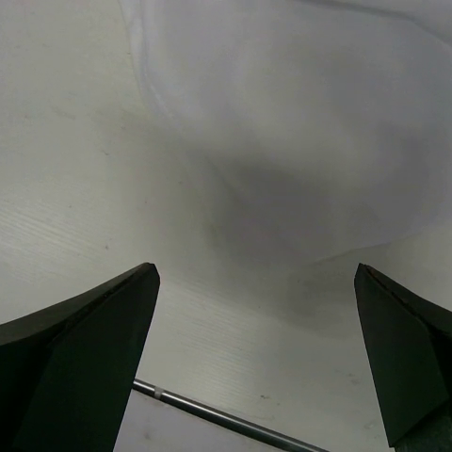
[request] Tell me how much farther the gripper must advance to line up with the white cloth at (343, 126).
[reply] 0.045 m.
[request] Side offset from my fingertips to the white cloth?
[reply] Right 0.035 m.
